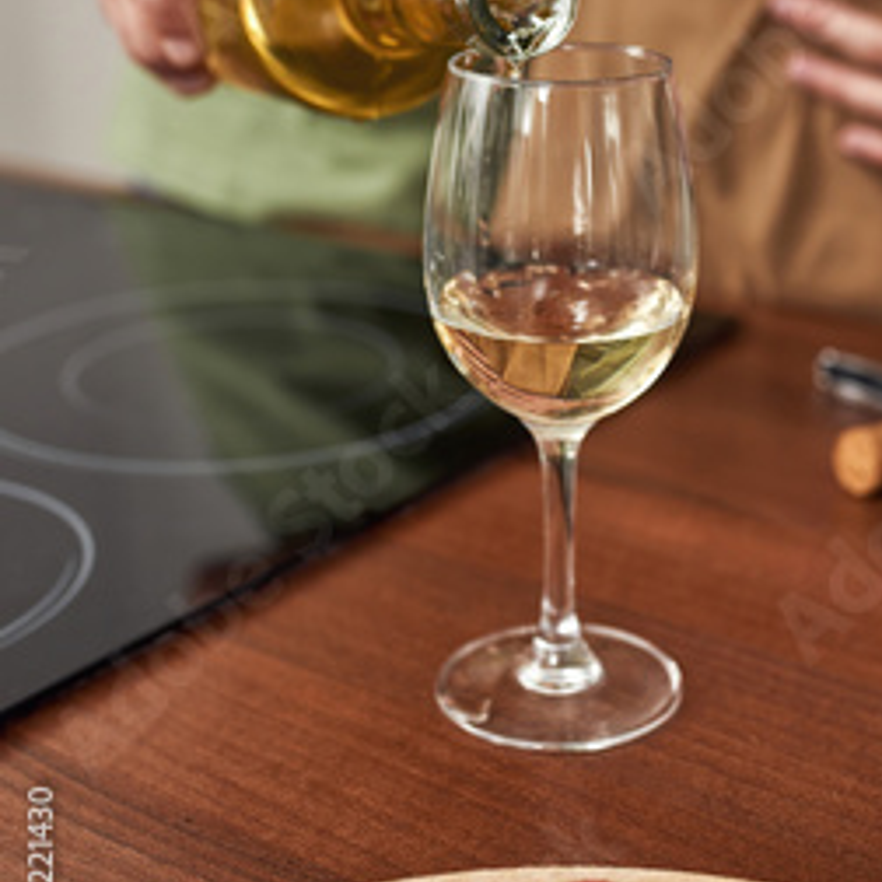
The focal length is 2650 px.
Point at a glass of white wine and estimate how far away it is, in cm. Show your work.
Pixel: (558, 341)
Opposite edges: (558, 747), (565, 47)
Size in the image = sqrt((565 - 558)^2 + (747 - 47)^2) = 700 px
Physical size: about 18.5 cm
Distance = focal length * physical size / size in the image = 2650 * 18.5 / 700 = 70.0 cm
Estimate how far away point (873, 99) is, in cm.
107.6
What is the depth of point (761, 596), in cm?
77.5
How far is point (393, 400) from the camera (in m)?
0.91
